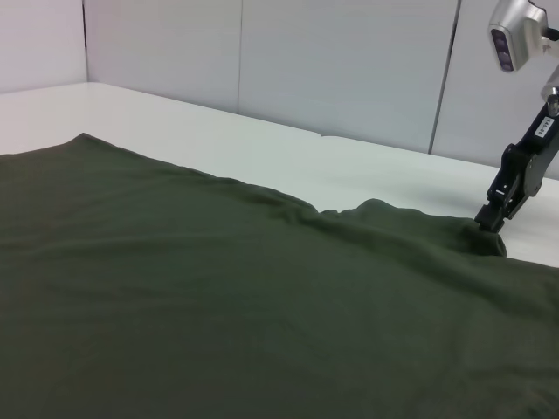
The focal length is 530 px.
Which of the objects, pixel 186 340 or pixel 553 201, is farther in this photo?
pixel 553 201

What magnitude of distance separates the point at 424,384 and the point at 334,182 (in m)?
0.392

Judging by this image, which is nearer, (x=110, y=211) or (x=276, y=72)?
(x=110, y=211)

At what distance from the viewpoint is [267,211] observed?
599 millimetres

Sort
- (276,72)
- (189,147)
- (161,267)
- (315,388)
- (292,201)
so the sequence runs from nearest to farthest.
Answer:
(315,388) → (161,267) → (292,201) → (189,147) → (276,72)

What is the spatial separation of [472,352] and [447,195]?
34.6 centimetres

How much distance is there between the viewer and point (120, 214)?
0.565 meters

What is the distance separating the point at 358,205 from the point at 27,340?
0.392 metres

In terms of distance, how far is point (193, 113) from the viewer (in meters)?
1.009

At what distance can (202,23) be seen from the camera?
1005 millimetres

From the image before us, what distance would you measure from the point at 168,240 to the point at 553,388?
1.123 ft

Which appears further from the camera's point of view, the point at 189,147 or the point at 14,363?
the point at 189,147

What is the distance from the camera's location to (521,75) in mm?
782

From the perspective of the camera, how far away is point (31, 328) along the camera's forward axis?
14.87 inches

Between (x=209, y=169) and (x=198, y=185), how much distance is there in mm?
67

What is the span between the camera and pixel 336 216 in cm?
58.9

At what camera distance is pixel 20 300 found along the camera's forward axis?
1.336ft

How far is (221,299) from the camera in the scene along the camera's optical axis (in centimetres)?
42.7

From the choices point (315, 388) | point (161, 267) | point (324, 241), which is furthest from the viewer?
point (324, 241)

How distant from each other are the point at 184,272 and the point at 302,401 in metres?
0.175

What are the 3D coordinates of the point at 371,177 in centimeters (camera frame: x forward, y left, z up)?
(74.3, -13.7, 5.0)

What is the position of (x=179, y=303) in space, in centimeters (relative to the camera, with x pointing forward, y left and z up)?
(41.8, 7.4, -7.1)

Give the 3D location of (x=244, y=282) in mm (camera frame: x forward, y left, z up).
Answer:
(455, 25, -59)
